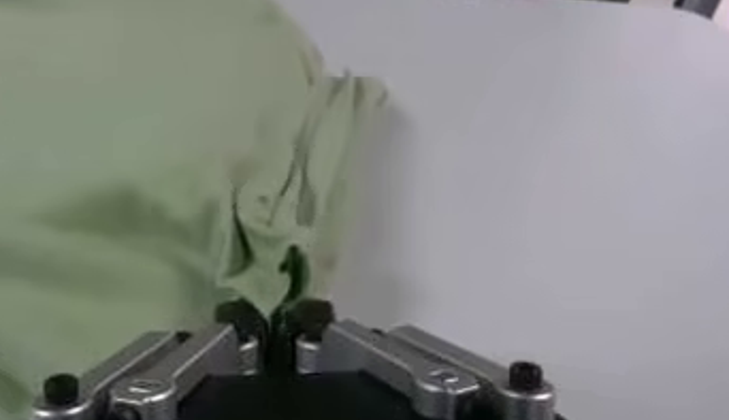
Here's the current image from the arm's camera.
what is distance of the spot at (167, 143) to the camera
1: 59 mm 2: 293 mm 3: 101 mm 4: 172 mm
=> 2
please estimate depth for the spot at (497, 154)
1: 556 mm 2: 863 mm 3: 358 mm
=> 3
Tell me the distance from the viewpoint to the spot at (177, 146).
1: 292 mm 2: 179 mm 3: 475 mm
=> 1
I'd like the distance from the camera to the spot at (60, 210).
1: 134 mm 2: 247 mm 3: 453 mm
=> 2
